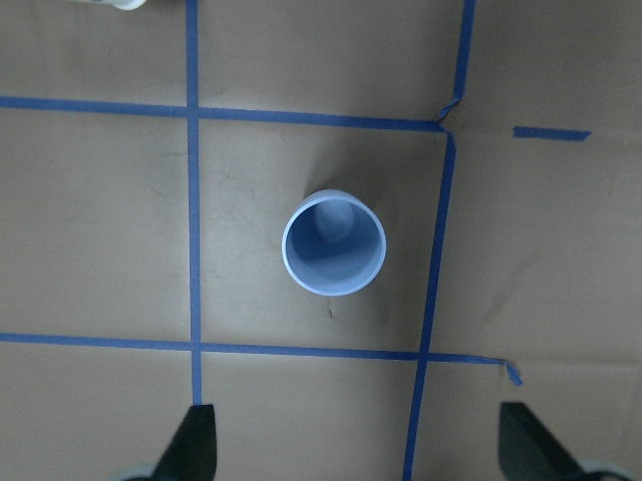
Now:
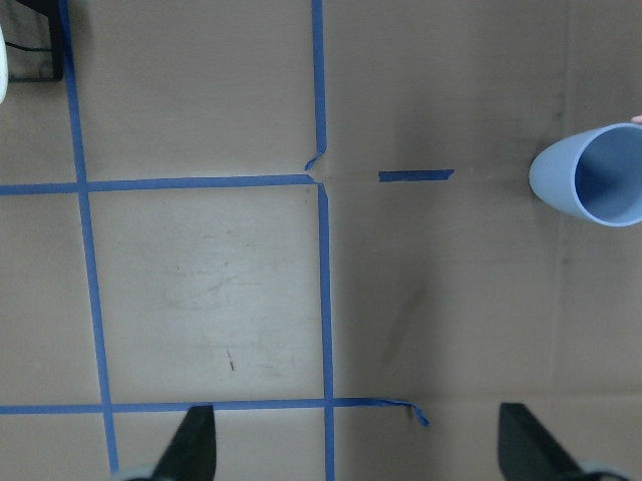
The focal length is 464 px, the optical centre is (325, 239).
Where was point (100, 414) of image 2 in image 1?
[188, 352]
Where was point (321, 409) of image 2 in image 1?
[414, 362]
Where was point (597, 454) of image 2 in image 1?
out of view
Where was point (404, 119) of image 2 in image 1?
[550, 70]
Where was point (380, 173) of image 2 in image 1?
[515, 128]
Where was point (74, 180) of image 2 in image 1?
[184, 104]
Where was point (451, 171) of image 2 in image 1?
[589, 133]
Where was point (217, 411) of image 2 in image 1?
[308, 357]
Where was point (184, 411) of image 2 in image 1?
[275, 355]
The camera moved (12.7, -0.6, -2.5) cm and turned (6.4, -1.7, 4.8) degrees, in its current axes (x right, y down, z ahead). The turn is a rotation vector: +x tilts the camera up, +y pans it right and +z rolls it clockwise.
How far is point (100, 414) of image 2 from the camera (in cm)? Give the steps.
Match in image 1: (188, 352)
Lens distortion: small
Corrected for the turn = (188, 352) rotated by (-6.4, 1.7, -4.8) degrees = (211, 418)
Parallax in x = 211 − 100 = 111 px
Pixels from centre = 211 − 325 = -114 px
Depth = (focal length × move right − pixels from centre × move ahead) ÷ parallax = (464 × 12.7 − (-114) × (-2.5)) ÷ 111 = (5892.8 − 285) ÷ 111 = 5607.8 ÷ 111 = 50.5 cm
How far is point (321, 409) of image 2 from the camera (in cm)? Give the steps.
Match in image 1: (414, 362)
Lens distortion: small
Corrected for the turn = (414, 362) rotated by (-6.4, 1.7, -4.8) degrees = (445, 411)
Parallax in x = 445 − 321 = 124 px
Pixels from centre = 445 − 325 = 120 px
Depth = (focal length × move right − pixels from centre × move ahead) ÷ parallax = (464 × 12.7 − 120 × (-2.5)) ÷ 124 = (5892.8 − (-300)) ÷ 124 = 6192.8 ÷ 124 = 49.9 cm
